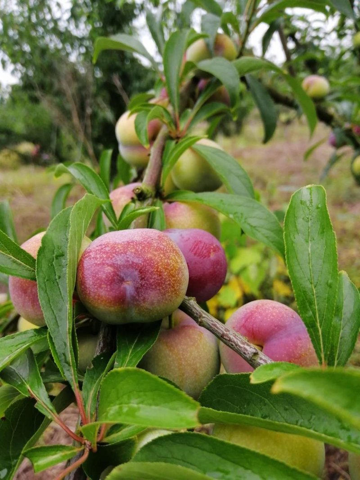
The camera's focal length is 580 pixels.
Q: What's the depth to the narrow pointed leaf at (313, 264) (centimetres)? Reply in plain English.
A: Looks like 26.1 centimetres.
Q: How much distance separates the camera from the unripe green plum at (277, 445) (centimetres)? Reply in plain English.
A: The unripe green plum at (277, 445) sits about 24.6 centimetres away.
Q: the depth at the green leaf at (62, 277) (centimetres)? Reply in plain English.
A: Estimated at 25.1 centimetres.
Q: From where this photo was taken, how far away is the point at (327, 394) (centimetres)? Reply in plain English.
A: The point at (327, 394) sits about 17.7 centimetres away.
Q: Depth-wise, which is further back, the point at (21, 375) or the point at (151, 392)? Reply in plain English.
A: The point at (21, 375), by depth.
